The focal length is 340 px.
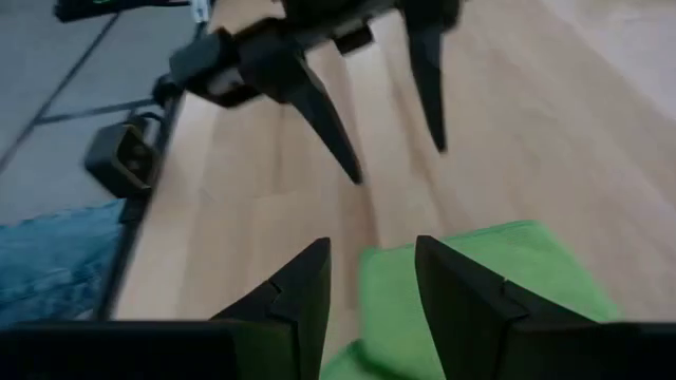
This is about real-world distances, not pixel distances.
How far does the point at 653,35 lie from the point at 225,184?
420 mm

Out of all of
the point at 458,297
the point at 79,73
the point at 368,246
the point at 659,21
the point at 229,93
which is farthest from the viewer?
the point at 79,73

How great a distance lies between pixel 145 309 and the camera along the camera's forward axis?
230 mm

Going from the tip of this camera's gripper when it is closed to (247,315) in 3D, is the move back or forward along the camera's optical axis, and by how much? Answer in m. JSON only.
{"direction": "back", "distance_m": 0.050}

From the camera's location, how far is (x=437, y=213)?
0.240m

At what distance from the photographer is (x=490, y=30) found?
0.370 m

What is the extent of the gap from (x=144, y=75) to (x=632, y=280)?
8.265 ft

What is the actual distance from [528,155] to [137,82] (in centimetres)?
239.1

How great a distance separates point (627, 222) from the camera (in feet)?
0.704

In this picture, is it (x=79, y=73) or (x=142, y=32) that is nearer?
(x=79, y=73)

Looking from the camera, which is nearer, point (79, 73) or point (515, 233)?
point (515, 233)

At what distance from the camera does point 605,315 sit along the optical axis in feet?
0.598

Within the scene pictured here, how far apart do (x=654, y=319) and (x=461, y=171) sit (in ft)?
0.451

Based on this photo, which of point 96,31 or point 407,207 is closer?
point 407,207

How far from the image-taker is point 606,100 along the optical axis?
0.281 metres

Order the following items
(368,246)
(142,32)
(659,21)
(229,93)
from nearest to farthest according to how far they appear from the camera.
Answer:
(229,93)
(368,246)
(659,21)
(142,32)

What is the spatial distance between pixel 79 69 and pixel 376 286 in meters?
2.938

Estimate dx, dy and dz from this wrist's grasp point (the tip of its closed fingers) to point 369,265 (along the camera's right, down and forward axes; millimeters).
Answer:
(9, 29, 115)

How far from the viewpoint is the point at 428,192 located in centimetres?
25.3

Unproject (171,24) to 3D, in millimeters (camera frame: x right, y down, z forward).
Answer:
(-1267, -1267, 2556)

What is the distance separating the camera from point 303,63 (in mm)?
174

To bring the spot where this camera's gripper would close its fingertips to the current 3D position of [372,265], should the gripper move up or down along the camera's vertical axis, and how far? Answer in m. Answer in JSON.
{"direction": "down", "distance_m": 0.029}

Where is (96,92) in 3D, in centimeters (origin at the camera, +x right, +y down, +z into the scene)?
(-150.9, -62.4, 210.2)

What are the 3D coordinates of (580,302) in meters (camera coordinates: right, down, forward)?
(0.134, 0.061, 0.189)

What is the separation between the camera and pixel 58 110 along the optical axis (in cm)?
204.3

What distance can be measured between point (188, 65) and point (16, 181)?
2.150m

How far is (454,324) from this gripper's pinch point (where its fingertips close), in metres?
0.037
